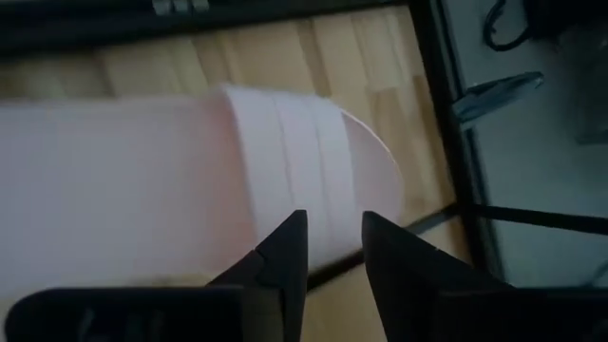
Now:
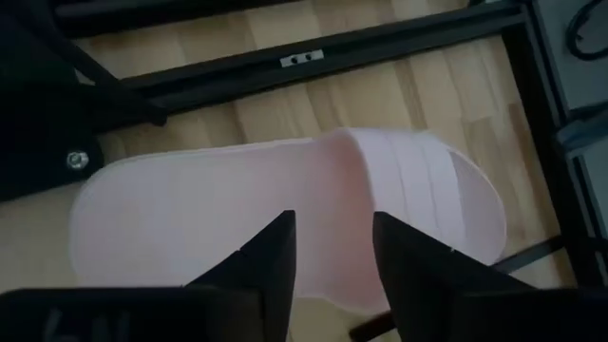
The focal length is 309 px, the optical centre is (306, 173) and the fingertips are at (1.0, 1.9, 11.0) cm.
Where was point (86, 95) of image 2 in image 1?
out of view
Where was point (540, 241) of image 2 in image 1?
[436, 211]
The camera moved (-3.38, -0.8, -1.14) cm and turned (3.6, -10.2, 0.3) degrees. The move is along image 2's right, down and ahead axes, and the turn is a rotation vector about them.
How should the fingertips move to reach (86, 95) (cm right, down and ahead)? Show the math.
Match in image 1: out of view, so can't triangulate
Depth ≈ 14.7 cm
Right of the camera ≈ -10.6 cm
Down from the camera ≈ -3.8 cm
Offset = (right, down, depth) - fingertips = (-10.6, -3.8, 14.7) - (1.0, 1.9, 11.0) = (-11.6, -5.7, 3.7) cm
Would the fingertips close on that exact spot? no
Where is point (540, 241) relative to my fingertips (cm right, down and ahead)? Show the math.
Match in image 1: (436, 211)
Lens distortion: small
Without the rotation = (436, 211) rotated by (-3.6, 10.2, -0.3) degrees = (509, 235)
Parallax in x = 509 - 540 = -31 px
Pixels from centre = 509 - 306 = 203 px
Depth = (focal length · move right - pixels from centre · move ahead) / parallax = (309 · (-3.38) - 203 · (-1.14)) / (-31) = (-1044.42 - (-231.42)) / (-31) = -813 / (-31) = 26.2 cm
Right of the camera ≈ 20.2 cm
Down from the camera ≈ 5.9 cm
Offset = (right, down, depth) - fingertips = (20.2, 5.9, 26.2) - (1.0, 1.9, 11.0) = (19.2, 4.0, 15.2) cm
Would the fingertips close on that exact spot? no
